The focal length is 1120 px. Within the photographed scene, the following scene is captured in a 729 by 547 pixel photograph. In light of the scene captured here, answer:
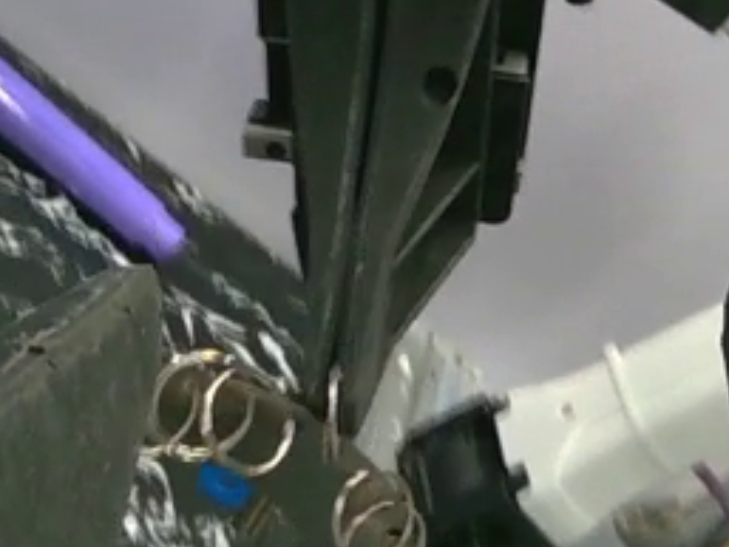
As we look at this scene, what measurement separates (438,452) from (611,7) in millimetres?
328

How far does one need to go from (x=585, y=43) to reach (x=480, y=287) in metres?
0.212

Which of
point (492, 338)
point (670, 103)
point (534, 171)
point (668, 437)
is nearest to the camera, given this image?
point (668, 437)

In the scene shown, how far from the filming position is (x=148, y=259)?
2.355 feet

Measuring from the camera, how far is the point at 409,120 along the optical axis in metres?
0.252

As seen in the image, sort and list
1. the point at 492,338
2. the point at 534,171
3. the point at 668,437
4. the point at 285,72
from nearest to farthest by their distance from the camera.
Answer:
1. the point at 285,72
2. the point at 668,437
3. the point at 534,171
4. the point at 492,338

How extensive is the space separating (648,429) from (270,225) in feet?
1.256

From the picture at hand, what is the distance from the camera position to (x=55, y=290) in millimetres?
645

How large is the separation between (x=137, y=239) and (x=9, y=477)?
0.612 m

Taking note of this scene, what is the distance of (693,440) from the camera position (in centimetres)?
50.8

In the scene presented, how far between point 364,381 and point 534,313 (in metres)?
0.611

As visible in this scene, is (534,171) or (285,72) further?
(534,171)

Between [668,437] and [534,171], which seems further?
[534,171]

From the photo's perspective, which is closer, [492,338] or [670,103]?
[670,103]

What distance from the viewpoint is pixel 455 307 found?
0.864 metres

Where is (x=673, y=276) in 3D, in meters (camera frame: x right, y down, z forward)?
(0.228, 0.002, 0.809)

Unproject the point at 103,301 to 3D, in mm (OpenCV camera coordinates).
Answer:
(-30, 3, 132)

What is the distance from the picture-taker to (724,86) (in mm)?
726

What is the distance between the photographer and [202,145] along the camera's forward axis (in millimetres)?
804

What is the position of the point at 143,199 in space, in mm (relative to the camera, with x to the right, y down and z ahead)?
(-137, -47, 707)

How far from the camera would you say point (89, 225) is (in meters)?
0.702

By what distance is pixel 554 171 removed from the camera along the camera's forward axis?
784 mm

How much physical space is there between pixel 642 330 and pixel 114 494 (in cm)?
74.2
